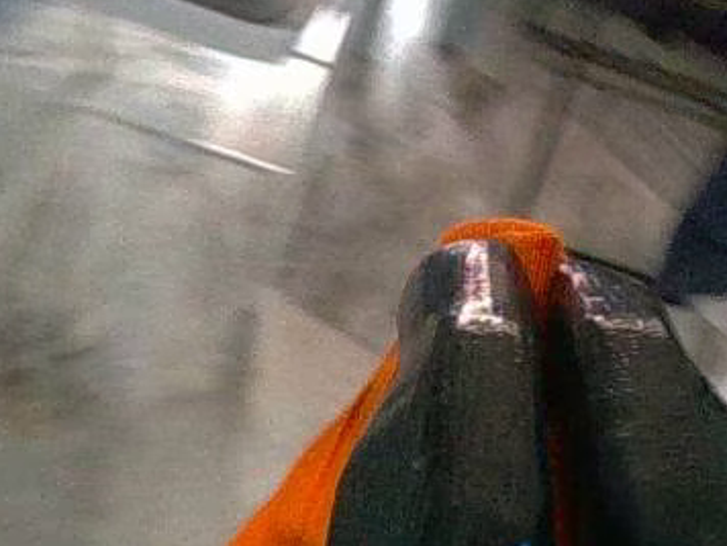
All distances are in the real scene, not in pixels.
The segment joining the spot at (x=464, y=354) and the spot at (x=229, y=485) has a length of 93.5 centimeters.
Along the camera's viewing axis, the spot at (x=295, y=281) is 120.8 centimeters out.
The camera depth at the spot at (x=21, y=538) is 90.1 centimeters.
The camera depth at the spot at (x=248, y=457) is 99.1 centimeters.
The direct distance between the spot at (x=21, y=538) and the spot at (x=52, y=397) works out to 15.8 centimeters.
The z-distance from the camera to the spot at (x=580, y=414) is 6.7 centimeters.
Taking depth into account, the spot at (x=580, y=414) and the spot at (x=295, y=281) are 114.6 centimeters apart.
